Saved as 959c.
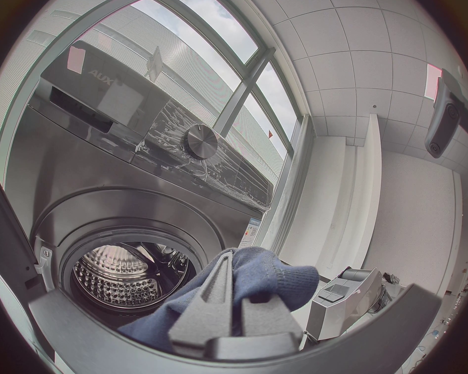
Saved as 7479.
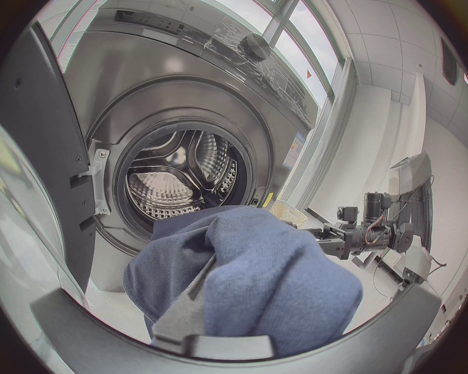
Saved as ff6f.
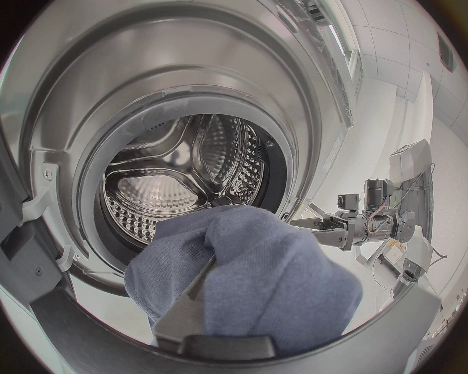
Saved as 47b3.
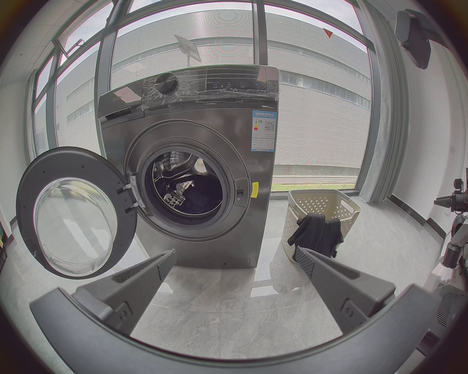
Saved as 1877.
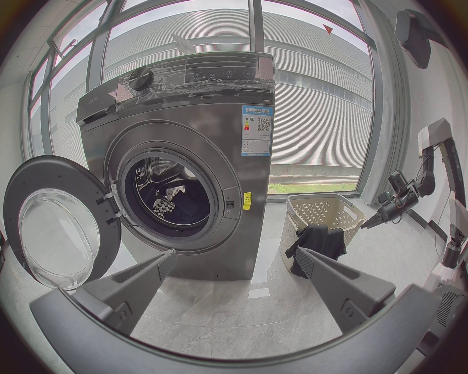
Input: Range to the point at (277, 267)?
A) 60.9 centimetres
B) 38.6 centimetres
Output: A
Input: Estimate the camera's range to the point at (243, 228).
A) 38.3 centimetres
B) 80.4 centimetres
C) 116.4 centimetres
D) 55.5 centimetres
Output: A
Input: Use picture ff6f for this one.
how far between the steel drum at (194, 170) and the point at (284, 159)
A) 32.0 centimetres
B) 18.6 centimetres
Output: A
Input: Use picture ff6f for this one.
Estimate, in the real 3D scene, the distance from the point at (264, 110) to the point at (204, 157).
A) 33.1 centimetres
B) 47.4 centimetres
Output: A
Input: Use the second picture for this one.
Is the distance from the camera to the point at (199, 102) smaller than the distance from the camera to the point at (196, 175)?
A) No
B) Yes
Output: B
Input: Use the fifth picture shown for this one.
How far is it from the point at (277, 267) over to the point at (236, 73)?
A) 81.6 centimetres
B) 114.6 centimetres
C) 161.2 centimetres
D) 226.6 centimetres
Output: A
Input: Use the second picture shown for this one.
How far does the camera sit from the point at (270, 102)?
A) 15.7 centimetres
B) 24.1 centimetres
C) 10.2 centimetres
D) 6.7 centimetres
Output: B
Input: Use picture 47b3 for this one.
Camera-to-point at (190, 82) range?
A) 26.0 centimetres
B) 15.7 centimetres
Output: A
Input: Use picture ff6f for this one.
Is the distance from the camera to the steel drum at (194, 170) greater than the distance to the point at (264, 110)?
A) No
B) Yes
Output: B
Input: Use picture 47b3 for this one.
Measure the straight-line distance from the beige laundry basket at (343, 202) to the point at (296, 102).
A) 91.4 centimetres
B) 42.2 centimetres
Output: A
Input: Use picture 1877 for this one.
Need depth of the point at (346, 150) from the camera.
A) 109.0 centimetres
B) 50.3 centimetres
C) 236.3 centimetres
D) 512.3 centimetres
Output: A
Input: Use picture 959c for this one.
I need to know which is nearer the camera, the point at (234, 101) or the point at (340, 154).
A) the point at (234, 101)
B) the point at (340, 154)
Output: A
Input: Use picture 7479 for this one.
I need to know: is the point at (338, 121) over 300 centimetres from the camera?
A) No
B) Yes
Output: A
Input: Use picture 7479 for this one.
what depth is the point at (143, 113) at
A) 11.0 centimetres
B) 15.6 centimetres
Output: B
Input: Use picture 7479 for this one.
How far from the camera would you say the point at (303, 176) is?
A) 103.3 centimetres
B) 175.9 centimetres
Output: B
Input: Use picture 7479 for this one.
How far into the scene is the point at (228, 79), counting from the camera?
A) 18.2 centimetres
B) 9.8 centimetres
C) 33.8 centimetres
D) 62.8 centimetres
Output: A
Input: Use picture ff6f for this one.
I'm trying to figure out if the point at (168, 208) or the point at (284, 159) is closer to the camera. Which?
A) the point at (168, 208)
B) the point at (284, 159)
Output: B
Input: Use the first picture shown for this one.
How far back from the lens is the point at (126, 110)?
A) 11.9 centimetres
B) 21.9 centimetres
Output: A
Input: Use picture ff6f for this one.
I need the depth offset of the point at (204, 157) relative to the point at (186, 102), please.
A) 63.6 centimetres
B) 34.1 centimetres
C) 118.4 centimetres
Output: B
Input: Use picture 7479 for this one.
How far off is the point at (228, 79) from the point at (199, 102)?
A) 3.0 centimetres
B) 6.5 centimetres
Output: B
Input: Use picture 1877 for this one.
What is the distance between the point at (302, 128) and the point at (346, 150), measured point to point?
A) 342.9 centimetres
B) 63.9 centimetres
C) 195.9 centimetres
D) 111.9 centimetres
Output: B
